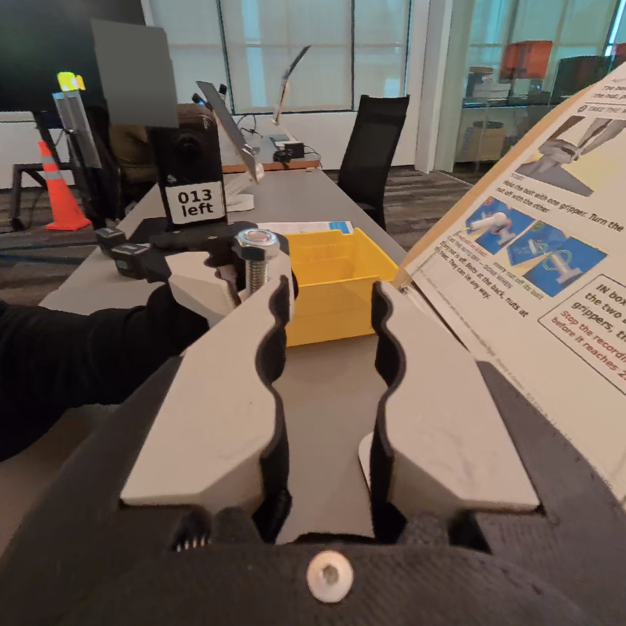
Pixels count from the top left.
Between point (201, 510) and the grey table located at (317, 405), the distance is 38.8 centimetres.
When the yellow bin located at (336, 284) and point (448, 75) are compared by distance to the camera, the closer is the yellow bin located at (336, 284).
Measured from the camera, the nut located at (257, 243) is 15.4 centimetres away.
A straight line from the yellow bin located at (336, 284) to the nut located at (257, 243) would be 34.5 centimetres long.
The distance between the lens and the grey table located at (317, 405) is 44.2 centimetres.
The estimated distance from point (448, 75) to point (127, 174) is 417.6 centimetres.
